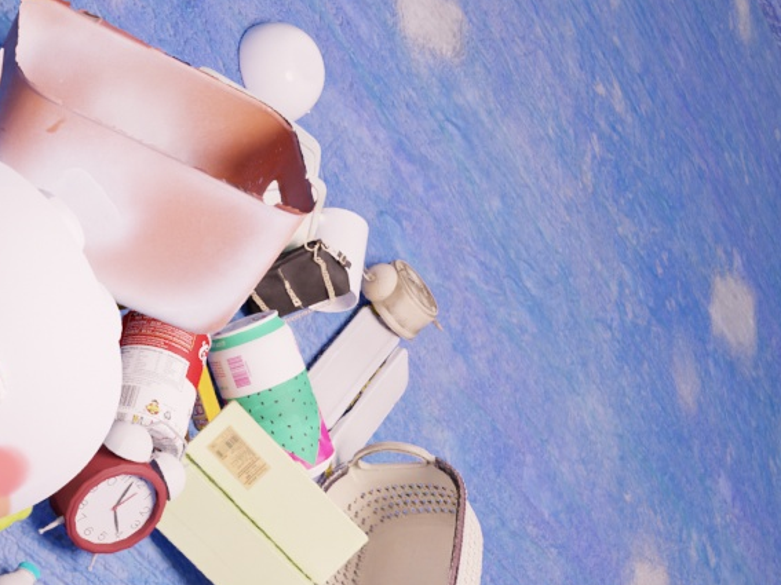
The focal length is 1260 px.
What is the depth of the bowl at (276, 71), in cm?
140.6
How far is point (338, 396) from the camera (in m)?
1.404
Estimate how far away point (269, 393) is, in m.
1.220
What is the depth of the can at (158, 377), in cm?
113.9
